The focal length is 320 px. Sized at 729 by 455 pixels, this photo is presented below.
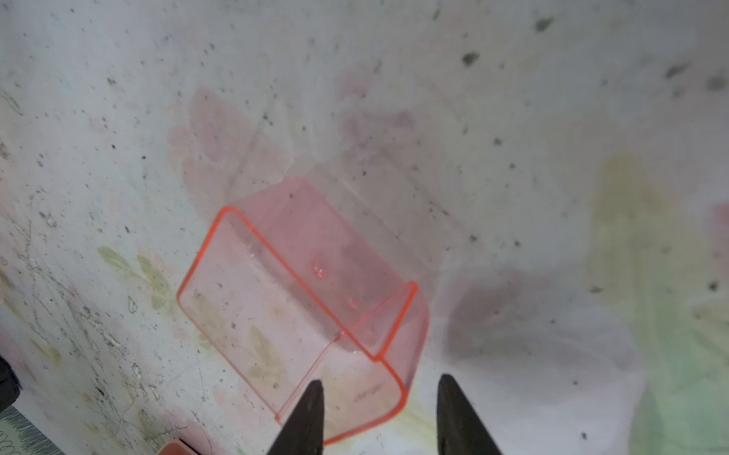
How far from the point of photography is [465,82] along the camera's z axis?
6.9cm

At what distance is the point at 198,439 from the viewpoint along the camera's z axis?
244 millimetres

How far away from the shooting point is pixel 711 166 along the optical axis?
5.8 cm

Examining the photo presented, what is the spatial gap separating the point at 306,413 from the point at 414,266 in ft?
0.150

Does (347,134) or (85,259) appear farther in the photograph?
(85,259)

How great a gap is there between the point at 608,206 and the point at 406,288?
0.056m

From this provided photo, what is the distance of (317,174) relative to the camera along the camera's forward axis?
0.097 meters

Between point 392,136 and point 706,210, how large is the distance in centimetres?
6.7

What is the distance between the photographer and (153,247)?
0.505 ft

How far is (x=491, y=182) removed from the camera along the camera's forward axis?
0.251 feet

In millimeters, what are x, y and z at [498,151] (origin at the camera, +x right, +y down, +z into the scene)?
(31, -16, 73)

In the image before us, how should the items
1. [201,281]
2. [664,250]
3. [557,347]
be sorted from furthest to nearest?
1. [201,281]
2. [557,347]
3. [664,250]

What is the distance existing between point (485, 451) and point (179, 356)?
18.5cm

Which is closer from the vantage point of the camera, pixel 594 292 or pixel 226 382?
pixel 594 292

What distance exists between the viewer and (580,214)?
71 mm

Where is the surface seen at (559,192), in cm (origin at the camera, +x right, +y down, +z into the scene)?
(4.4, -0.7, 7.1)

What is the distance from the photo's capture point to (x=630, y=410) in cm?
8.8

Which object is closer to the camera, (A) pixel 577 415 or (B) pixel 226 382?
(A) pixel 577 415

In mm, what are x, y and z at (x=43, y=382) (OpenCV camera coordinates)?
(-343, 154, 365)

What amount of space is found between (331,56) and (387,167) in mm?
29

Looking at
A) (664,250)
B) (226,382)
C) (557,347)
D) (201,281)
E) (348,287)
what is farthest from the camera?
(226,382)

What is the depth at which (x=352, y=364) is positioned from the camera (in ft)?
0.417

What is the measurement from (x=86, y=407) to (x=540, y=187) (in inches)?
17.50
